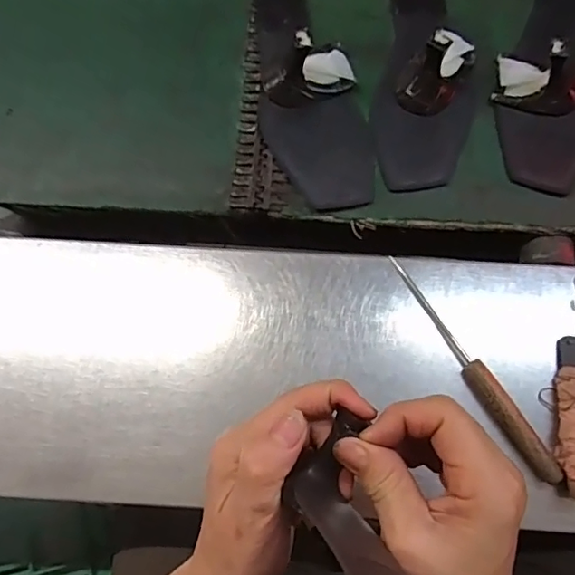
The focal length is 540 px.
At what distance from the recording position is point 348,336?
40.5 cm

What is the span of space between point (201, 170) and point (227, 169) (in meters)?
0.022

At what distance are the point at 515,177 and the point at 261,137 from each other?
215mm

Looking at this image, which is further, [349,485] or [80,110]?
[80,110]

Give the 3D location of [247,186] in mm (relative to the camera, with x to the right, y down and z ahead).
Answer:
(-31, -81, 471)

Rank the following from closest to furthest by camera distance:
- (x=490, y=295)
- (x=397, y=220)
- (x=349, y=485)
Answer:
(x=349, y=485) → (x=490, y=295) → (x=397, y=220)

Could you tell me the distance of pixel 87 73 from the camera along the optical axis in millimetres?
533

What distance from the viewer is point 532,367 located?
38.3 centimetres

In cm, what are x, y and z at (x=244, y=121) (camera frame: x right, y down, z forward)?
(-3.4, -13.8, 49.1)

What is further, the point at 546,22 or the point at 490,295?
the point at 546,22

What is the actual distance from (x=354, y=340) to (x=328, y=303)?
35 millimetres

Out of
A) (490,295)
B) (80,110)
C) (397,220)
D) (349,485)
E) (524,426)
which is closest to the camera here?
(349,485)

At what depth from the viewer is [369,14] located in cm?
50.9

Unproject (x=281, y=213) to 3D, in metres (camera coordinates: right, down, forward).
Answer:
(-0.003, -0.060, 0.464)

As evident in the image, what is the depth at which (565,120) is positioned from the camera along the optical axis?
0.454 m

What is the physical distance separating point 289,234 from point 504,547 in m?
0.303

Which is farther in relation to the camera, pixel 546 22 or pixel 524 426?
pixel 546 22

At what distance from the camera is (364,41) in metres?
0.500

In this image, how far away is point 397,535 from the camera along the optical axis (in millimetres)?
228

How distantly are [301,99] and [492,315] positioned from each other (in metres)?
0.243

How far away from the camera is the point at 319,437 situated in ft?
0.896

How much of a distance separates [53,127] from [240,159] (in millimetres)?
165

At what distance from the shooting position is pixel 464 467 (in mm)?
226
